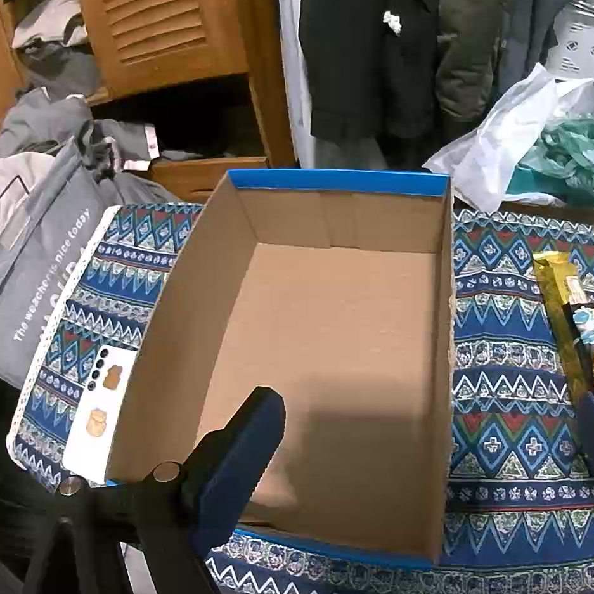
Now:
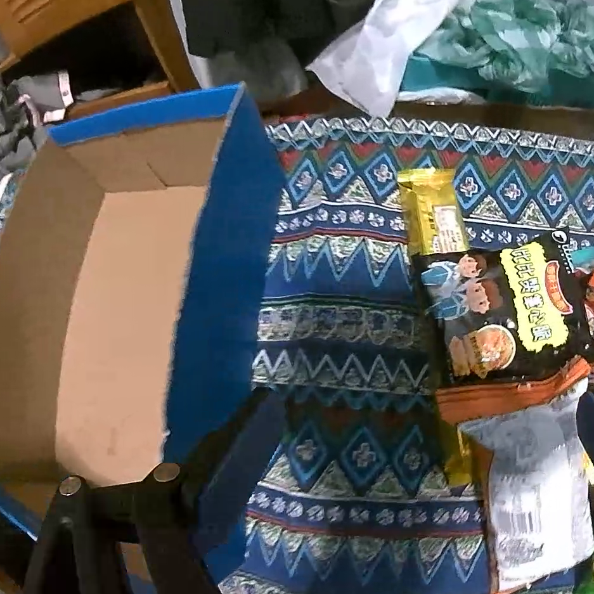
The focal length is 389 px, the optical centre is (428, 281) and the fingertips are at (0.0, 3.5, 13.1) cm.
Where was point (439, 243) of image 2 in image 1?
[573, 299]
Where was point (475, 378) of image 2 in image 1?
out of view
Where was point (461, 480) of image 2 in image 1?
out of view
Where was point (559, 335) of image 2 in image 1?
out of view
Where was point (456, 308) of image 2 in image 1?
out of view
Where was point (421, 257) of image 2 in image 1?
[569, 306]
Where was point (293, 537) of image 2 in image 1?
[480, 518]
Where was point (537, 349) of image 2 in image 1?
out of view
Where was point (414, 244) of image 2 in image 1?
[555, 301]
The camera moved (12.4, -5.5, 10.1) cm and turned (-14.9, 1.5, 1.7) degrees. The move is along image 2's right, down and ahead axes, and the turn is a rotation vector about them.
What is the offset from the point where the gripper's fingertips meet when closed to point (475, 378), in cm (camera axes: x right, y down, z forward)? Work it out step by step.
Same point in image 1: out of view, so can't triangulate
Depth ≈ 21.2 cm
Right of the camera = (x - centre x) × depth / focal length = (475 - 428) × 21.2 / 389 = 2.6 cm
Down from the camera = (y - centre y) × depth / focal length = (378 - 281) × 21.2 / 389 = 5.3 cm
From the fingertips = (right, down, depth) - fingertips = (2.6, 5.3, 21.2) - (0.0, 3.5, 13.1) = (2.6, 1.8, 8.1) cm
If I closed now, would that point be between the fingertips? no
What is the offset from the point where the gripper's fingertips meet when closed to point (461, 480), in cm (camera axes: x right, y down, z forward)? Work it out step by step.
Same point in image 1: out of view, so can't triangulate
Depth ≈ 22.4 cm
Right of the camera ≈ 2.1 cm
Down from the camera ≈ 12.7 cm
From the fingertips = (right, down, depth) - fingertips = (2.1, 12.7, 22.4) - (0.0, 3.5, 13.1) = (2.1, 9.2, 9.3) cm
If I closed now, would that point be between the fingertips? no
